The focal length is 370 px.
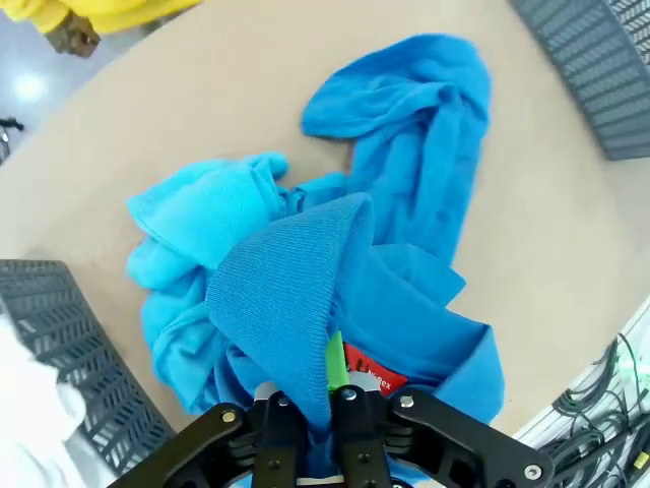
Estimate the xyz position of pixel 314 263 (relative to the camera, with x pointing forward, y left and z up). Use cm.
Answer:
(10.6, 0.3, -0.5)

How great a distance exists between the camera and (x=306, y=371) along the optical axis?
0.328 feet

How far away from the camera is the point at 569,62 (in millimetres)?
315

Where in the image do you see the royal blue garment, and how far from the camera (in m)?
(407, 204), 0.297 m

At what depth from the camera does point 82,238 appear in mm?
311

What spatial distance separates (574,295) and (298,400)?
391 mm

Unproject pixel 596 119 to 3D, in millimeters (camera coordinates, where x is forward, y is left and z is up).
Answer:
(331, -322, 150)

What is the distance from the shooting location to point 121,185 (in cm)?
31.2

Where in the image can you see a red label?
[363,368]

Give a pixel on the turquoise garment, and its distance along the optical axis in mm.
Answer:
(193, 219), 256 mm

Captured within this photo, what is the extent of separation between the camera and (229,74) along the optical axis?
314mm

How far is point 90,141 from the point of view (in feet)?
1.004

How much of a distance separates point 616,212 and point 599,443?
0.489 meters

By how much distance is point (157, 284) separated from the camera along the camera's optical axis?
0.267 meters

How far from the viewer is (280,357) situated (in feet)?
0.342

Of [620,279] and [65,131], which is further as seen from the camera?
[620,279]

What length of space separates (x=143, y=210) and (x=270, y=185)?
11.8 cm

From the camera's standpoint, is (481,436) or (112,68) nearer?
(481,436)

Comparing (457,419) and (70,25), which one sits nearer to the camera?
(457,419)

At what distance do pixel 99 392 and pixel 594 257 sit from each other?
53.5 cm
